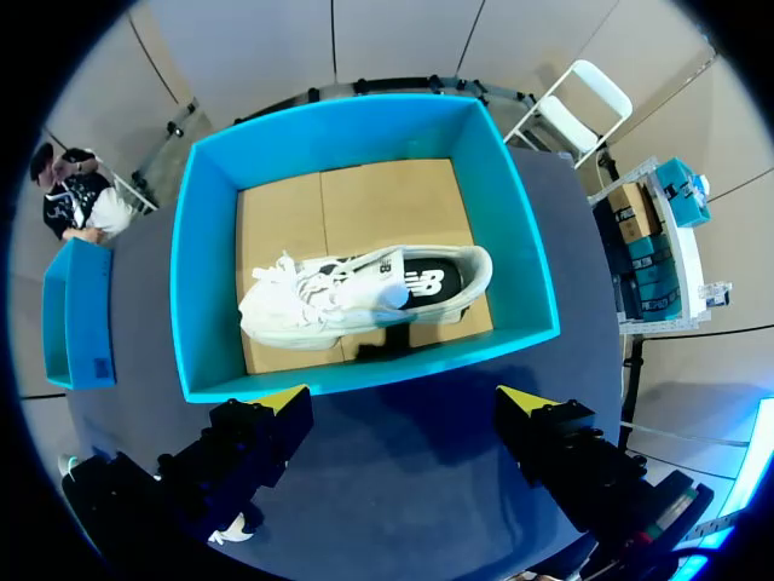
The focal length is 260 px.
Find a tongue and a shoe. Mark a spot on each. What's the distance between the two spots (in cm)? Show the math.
Tongue: pixel (377, 285), depth ≈ 22.3 cm
Shoe: pixel (302, 305), depth ≈ 23.6 cm
Offset in the image plane ≈ 7.8 cm
Depth offset = 23.6 − 22.3 = 1.3 cm
Straight-line distance = √(offset in the image plane² + depth offset²) = √(7.8² + 1.3²) = 7.9 cm
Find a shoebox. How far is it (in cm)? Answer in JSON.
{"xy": [318, 138], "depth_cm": 27.2}
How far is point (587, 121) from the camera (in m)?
1.100
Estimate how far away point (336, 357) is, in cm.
31.7
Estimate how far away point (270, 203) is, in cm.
32.8
